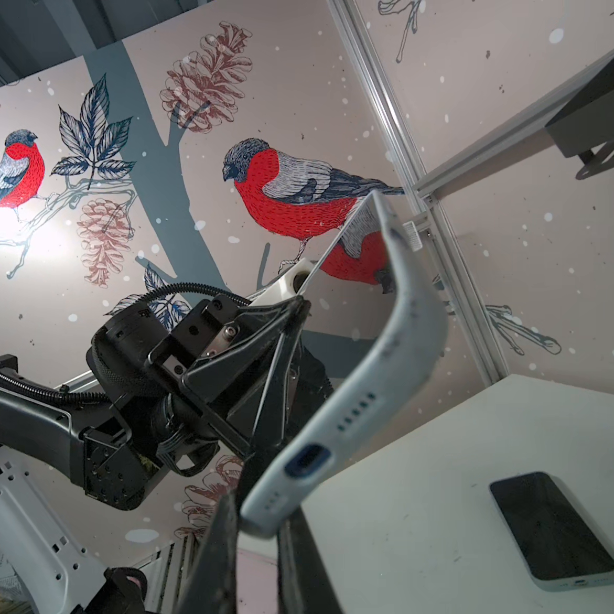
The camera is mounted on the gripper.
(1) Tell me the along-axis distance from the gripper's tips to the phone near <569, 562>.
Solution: Roughly 14.9 cm.
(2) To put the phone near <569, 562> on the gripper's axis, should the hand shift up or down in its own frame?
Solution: Down.
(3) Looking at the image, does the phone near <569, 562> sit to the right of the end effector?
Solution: Yes.
